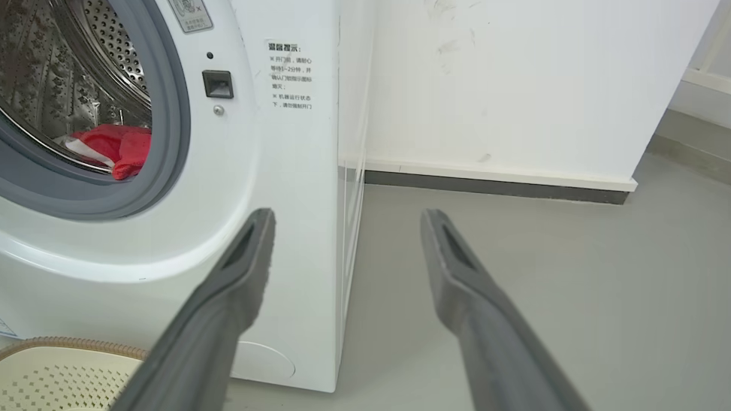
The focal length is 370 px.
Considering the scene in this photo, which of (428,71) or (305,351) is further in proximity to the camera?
(428,71)

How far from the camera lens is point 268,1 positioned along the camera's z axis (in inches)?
9.14

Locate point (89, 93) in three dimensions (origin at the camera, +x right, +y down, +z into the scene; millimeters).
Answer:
(-499, -203, 623)

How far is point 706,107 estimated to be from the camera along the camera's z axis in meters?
1.22

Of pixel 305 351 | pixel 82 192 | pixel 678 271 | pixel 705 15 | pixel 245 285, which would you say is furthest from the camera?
pixel 678 271

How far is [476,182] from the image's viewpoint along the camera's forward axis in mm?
1002

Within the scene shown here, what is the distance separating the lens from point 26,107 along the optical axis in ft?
1.74

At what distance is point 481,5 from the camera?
2.473 feet

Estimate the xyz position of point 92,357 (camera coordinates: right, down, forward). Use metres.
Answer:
(-0.360, 0.201, 0.459)

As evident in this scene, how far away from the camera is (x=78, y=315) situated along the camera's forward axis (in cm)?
49.2

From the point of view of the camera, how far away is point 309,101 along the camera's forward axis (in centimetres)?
27.2

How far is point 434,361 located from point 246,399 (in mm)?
312

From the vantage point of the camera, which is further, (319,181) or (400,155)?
(400,155)

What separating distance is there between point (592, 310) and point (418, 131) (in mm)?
536

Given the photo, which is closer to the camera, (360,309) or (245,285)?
(245,285)

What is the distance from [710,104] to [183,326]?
5.425ft

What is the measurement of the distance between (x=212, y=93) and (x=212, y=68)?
0.067 feet

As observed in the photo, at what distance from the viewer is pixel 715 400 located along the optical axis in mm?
600

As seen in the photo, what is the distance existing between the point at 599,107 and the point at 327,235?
2.619 feet

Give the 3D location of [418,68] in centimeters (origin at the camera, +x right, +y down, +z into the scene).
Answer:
(12.0, -31.3, 84.3)

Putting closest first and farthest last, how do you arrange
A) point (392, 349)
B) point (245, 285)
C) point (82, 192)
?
1. point (245, 285)
2. point (82, 192)
3. point (392, 349)

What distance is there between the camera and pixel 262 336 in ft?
1.55

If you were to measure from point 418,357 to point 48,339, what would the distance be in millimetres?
546
